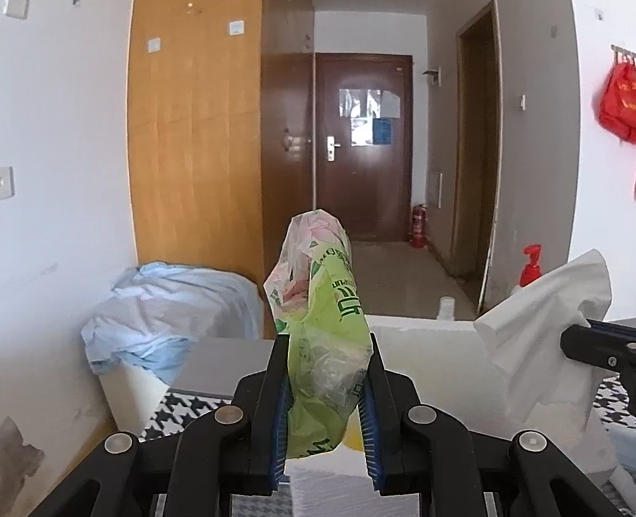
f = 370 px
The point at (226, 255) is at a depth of 147 cm.
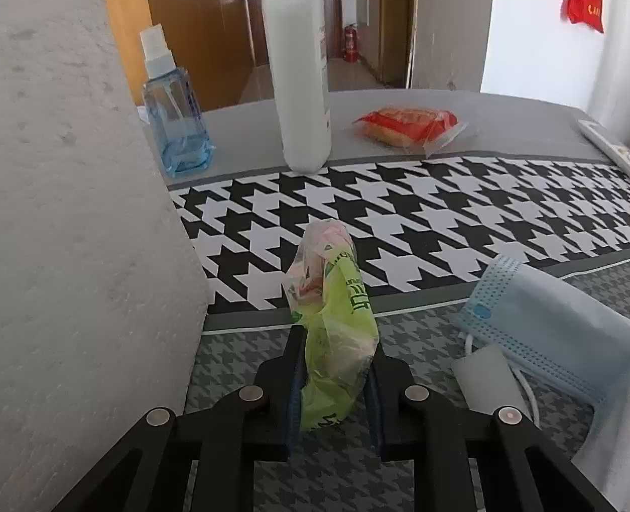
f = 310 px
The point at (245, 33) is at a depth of 252 cm.
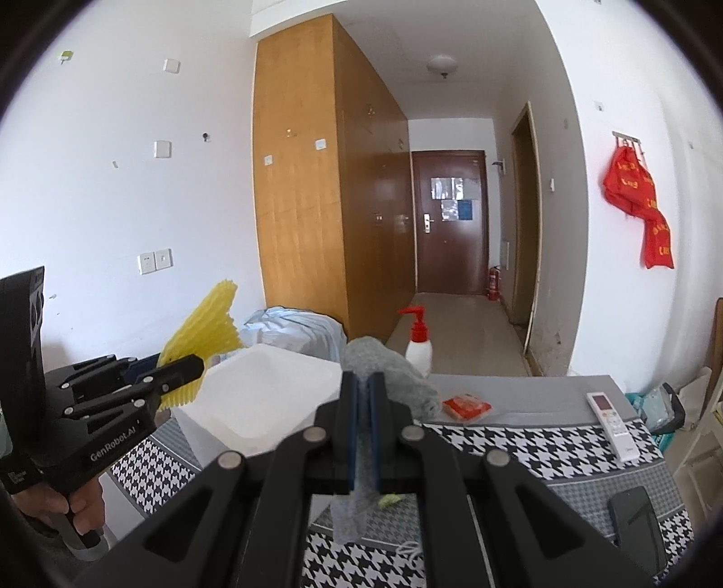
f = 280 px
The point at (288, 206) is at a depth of 150 cm.
